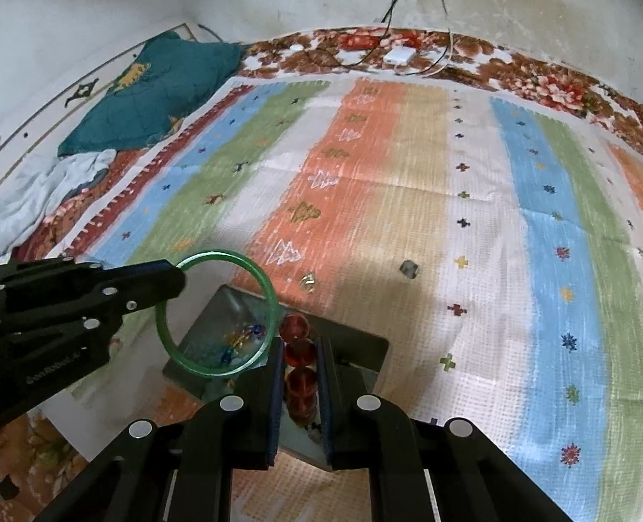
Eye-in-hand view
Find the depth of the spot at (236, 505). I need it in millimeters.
153 millimeters or so.
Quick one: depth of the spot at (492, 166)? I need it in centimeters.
Somewhere near 38.5 centimeters.
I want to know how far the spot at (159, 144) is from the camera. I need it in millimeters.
The camera is 587 millimeters from the spot at (159, 144).
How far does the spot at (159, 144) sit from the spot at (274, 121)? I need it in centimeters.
Roughly 29.0 centimeters.
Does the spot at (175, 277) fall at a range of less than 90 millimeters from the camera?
no
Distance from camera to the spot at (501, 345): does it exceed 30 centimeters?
no
